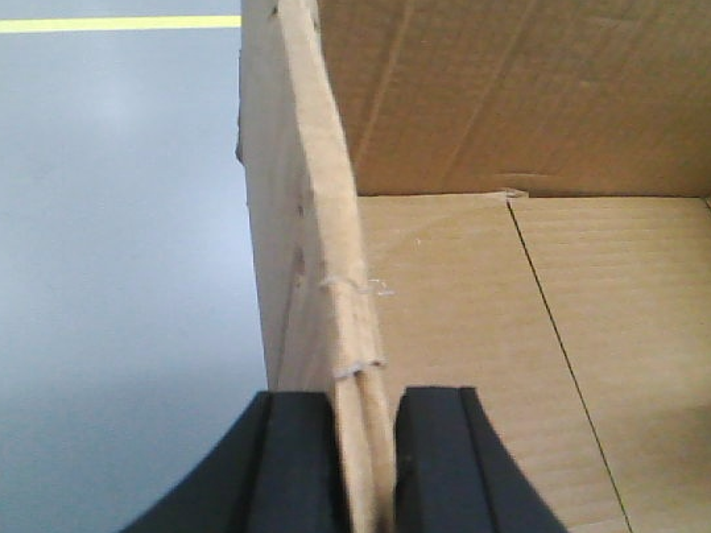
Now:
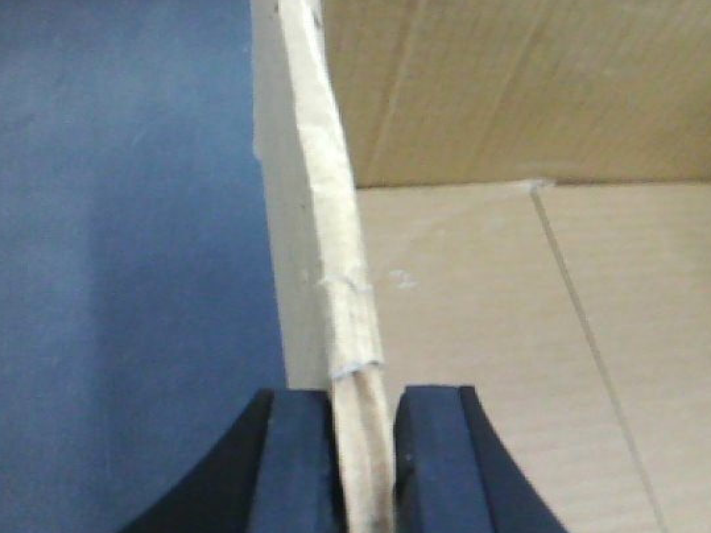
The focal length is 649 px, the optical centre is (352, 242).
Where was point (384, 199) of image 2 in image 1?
[373, 205]
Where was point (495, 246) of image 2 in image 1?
[485, 252]
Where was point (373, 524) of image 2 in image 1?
moved
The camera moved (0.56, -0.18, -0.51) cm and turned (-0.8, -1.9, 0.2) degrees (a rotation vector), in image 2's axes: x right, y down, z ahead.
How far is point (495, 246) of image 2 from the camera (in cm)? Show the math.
Match in image 1: (485, 252)
Lens distortion: small
With the camera's turn undone = (485, 252) rotated by (0.8, 1.9, -0.2) degrees = (508, 242)
Parallax in x = 508 - 495 = 13 px
Pixels from centre = 508 - 352 = 156 px
Depth = (focal length * move right - pixels from centre * move ahead) / parallax = (649 * 0.56 - 156 * (-0.51)) / 13 = (363.44 - (-79.56)) / 13 = 443 / 13 = 34.1 cm
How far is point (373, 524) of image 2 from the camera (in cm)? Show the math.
Match in image 1: it moved, so can't triangulate
Estimated depth ~ 8.7 cm
